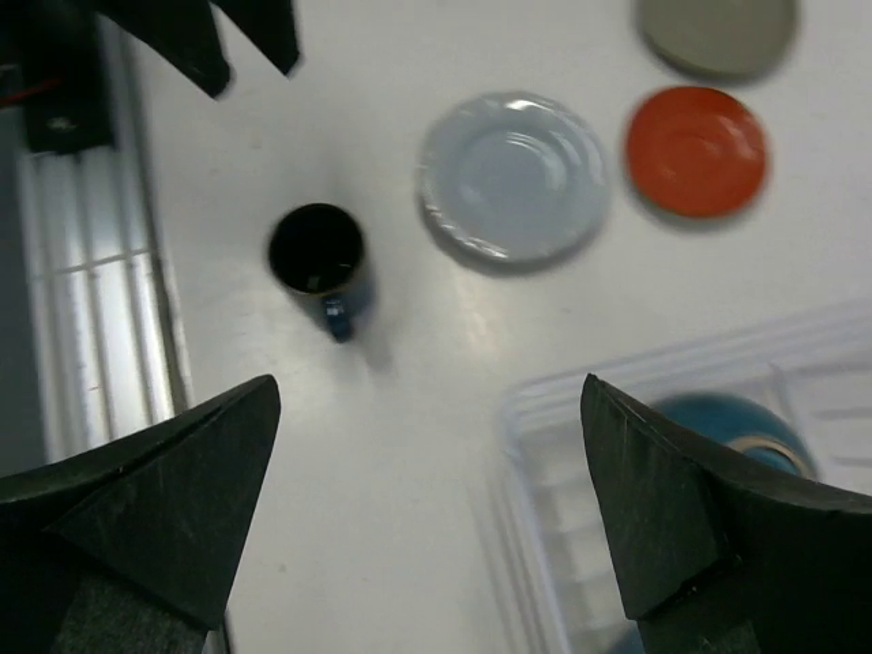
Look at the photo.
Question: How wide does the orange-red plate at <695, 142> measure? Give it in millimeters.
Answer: 111 millimeters

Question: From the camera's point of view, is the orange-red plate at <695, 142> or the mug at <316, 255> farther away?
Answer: The orange-red plate

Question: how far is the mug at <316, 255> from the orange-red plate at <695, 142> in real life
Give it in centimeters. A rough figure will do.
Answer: 32 centimeters

